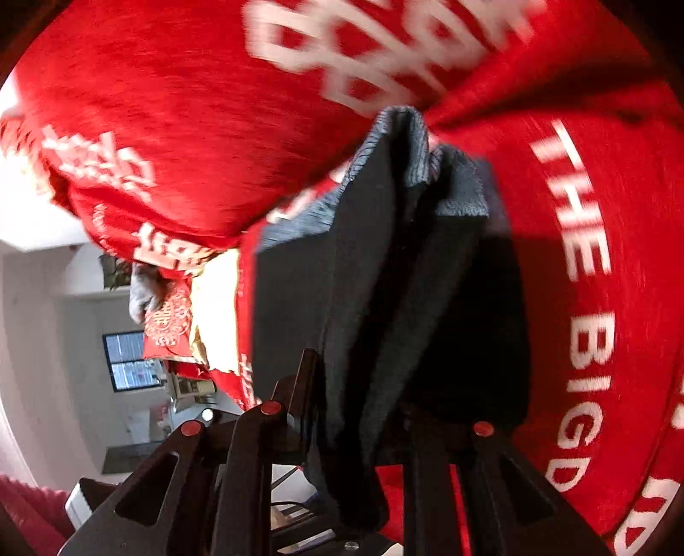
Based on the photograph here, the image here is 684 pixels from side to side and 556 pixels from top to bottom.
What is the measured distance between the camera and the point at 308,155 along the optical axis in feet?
0.82

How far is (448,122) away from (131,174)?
42.7 centimetres

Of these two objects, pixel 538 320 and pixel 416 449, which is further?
pixel 538 320

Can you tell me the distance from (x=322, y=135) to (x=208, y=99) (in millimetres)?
110

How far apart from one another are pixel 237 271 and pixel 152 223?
26.6 cm

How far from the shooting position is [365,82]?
0.14m

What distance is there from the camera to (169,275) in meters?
0.96

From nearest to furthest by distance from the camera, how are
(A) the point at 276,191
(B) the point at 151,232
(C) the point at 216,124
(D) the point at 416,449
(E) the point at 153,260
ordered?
(D) the point at 416,449
(C) the point at 216,124
(A) the point at 276,191
(B) the point at 151,232
(E) the point at 153,260

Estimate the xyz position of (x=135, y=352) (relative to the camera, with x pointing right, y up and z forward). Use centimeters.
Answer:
(-371.9, -113.6, 374.8)

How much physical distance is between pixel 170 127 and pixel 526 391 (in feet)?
1.22

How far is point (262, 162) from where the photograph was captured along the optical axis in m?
0.25

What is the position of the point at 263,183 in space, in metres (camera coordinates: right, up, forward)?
(-0.092, 0.136, 0.305)

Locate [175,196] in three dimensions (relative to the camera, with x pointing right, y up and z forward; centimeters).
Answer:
(-25.8, 15.2, 34.6)

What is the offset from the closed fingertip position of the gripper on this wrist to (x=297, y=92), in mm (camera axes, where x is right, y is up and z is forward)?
(-29, 183, 23)

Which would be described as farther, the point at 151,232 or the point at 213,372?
the point at 213,372

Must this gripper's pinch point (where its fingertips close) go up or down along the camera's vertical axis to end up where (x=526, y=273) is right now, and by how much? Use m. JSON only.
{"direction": "up", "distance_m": 0.048}

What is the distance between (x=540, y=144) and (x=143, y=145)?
39.2cm

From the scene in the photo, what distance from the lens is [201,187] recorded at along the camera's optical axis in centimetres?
31.1

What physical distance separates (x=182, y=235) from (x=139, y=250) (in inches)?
11.87

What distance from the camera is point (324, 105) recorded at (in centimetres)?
16.7

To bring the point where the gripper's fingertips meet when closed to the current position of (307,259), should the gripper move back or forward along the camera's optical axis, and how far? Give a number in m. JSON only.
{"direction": "forward", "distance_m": 0.090}

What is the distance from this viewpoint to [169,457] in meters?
0.05

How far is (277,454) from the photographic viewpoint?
2.65 inches

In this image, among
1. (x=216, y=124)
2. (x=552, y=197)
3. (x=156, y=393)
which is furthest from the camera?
(x=156, y=393)

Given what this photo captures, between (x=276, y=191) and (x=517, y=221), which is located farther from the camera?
(x=276, y=191)

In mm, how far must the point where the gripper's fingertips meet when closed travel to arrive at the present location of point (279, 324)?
131

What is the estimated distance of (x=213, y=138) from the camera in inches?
8.20
